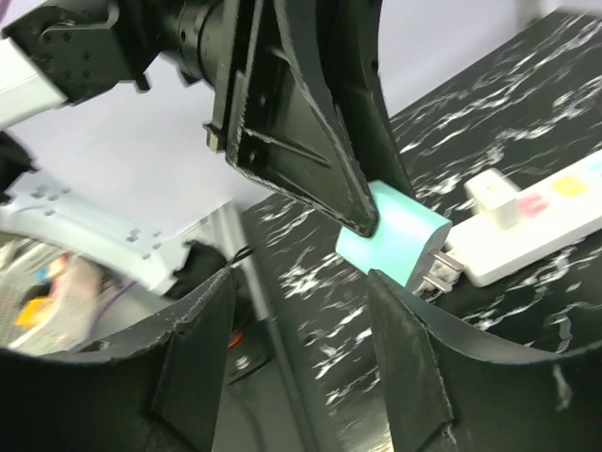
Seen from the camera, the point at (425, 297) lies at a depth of 45 cm.
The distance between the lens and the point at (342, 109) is 19 cm.
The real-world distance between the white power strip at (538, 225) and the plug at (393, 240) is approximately 33 cm.
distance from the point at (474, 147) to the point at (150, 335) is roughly 59 cm
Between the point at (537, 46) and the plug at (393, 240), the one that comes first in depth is the plug at (393, 240).
